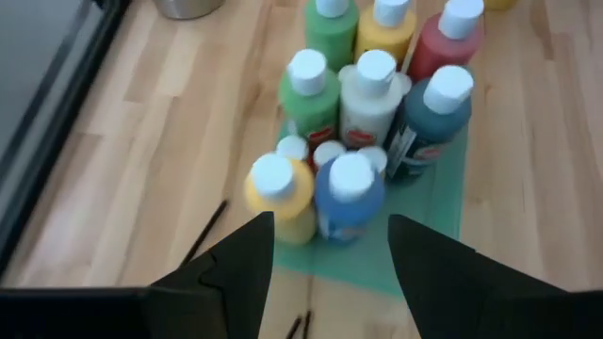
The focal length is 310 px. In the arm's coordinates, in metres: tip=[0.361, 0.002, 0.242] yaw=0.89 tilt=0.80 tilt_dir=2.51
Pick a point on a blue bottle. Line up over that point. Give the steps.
Blue bottle: pixel (349, 192)
Going straight down, the gripper lands at: (326, 287)
Gap right in the picture ≈ 0.014 m
Gap up in the picture ≈ 0.040 m
Picture right, in the arm's axes = (cos(yaw), sin(yaw)) = (cos(0.89), sin(0.89)) = (0.629, 0.777)
Picture up, in the arm's axes = (-sin(yaw), cos(yaw)) = (-0.777, 0.629)
Move = gap right × picture right + gap up × picture up = 0.014 × (0.629, 0.777) + 0.040 × (-0.777, 0.629) = (-0.022, 0.036) m
Target = tip + move = (0.361, 0.002) + (-0.022, 0.036) = (0.339, 0.038) m
Length of the move = √((-0.022)² + 0.036²) = 0.042 m
Lined up before the move (within 0.02 m)? 0.042 ≥ 0.02, so no
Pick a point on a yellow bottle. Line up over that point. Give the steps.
Yellow bottle: pixel (281, 192)
Going straight down, the gripper lands at: (326, 287)
Gap right in the picture ≈ -0.029 m
Gap up in the picture ≈ 0.042 m
Picture right, in the arm's axes = (cos(yaw), sin(yaw)) = (cos(0.89), sin(0.89)) = (0.629, 0.777)
Picture up, in the arm's axes = (-sin(yaw), cos(yaw)) = (-0.777, 0.629)
Move = gap right × picture right + gap up × picture up = -0.029 × (0.629, 0.777) + 0.042 × (-0.777, 0.629) = (-0.051, 0.004) m
Target = tip + move = (0.361, 0.002) + (-0.051, 0.004) = (0.310, 0.006) m
Length of the move = √((-0.051)² + 0.004²) = 0.051 m
Lined up before the move (within 0.02 m)? 0.051 ≥ 0.02, so no
